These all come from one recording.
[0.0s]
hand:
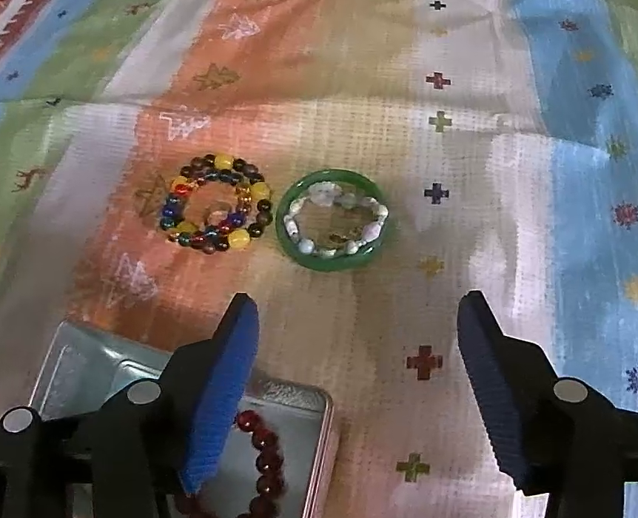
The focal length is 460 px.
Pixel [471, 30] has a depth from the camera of 14.2 in.
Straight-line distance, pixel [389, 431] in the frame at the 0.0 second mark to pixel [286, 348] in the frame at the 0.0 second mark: 3.0 in.
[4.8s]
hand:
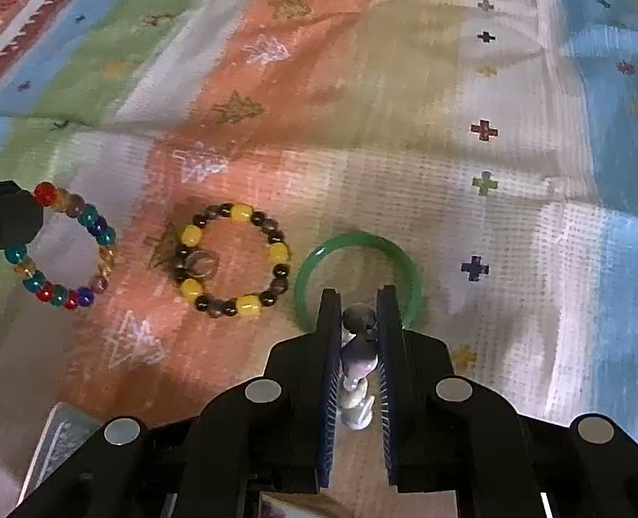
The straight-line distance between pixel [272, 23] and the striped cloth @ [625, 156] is 13.0 in.
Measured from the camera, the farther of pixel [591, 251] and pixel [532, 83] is pixel [532, 83].
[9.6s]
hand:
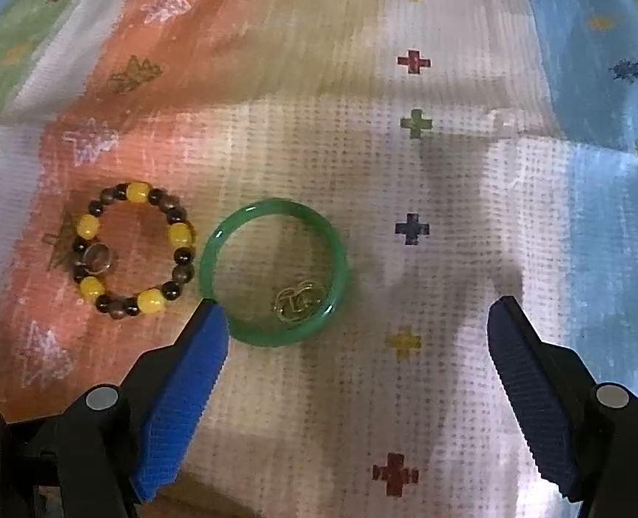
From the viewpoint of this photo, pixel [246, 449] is 7.7 in away.
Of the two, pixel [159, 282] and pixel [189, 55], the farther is pixel [189, 55].
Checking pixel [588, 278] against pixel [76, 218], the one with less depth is pixel [588, 278].
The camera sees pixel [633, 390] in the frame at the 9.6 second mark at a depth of 6.9 in.
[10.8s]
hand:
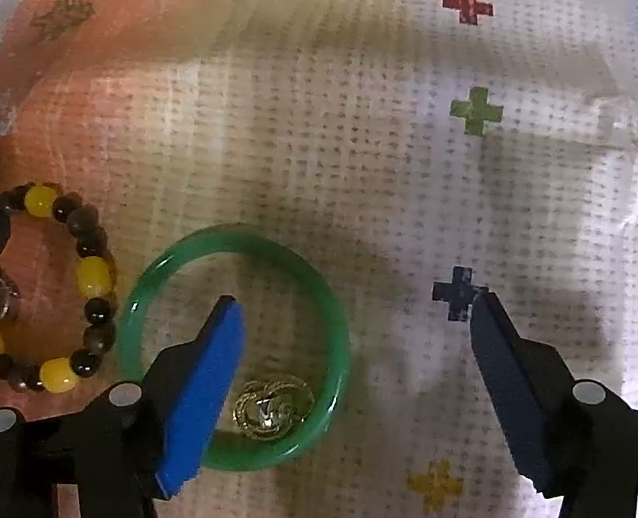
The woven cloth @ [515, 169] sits 5.0 in from the camera.
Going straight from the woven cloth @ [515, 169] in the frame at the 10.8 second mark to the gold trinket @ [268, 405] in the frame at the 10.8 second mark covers 4.0 in.
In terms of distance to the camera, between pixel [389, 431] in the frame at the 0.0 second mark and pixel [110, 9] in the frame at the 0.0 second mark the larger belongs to pixel [110, 9] in the frame at the 0.0 second mark.
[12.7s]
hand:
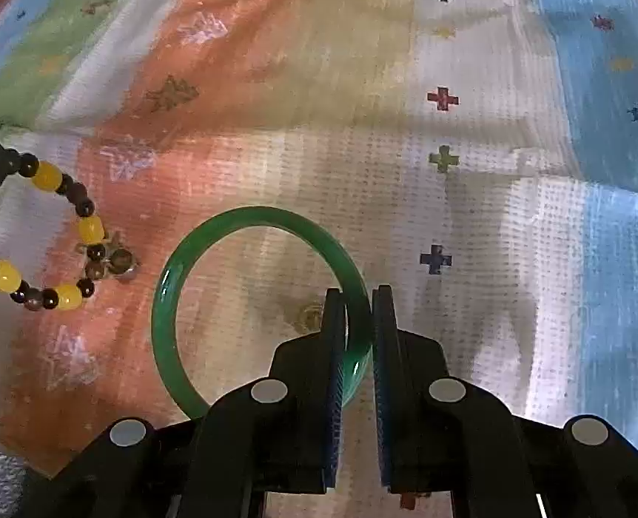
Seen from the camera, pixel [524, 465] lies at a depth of 2.5 in.
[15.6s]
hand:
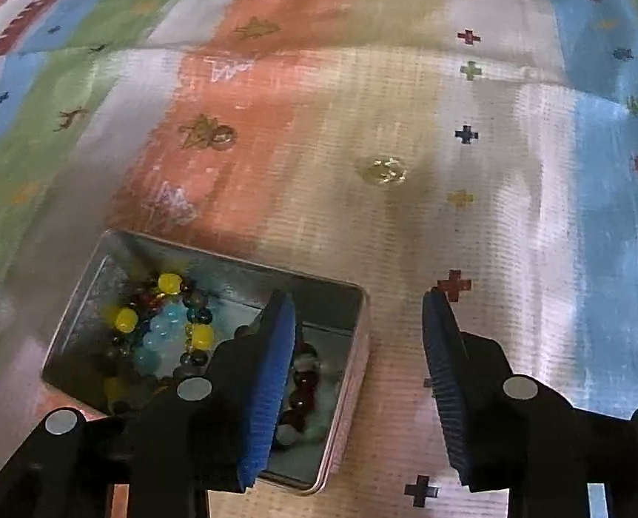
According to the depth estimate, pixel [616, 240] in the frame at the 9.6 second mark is 7.9 in from the camera.
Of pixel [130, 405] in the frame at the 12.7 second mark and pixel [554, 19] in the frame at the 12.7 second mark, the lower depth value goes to pixel [130, 405] in the frame at the 12.7 second mark.
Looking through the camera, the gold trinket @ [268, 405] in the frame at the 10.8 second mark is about 5.1 in away.
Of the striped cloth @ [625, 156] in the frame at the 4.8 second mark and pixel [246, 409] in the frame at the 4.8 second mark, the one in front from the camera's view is pixel [246, 409] in the frame at the 4.8 second mark.
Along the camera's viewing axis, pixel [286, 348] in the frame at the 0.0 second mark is 10.3 in out.
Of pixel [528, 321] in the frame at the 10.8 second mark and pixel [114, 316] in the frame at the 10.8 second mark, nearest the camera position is pixel [528, 321] in the frame at the 10.8 second mark.
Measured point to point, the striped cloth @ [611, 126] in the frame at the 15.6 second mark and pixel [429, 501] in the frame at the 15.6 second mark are 11.3 in apart.
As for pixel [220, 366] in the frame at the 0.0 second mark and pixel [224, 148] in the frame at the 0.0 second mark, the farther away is pixel [224, 148] in the frame at the 0.0 second mark.
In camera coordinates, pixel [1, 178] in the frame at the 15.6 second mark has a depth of 12.9 in.
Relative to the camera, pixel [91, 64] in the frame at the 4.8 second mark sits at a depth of 15.3 in.
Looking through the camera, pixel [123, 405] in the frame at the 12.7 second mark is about 8.7 in away.
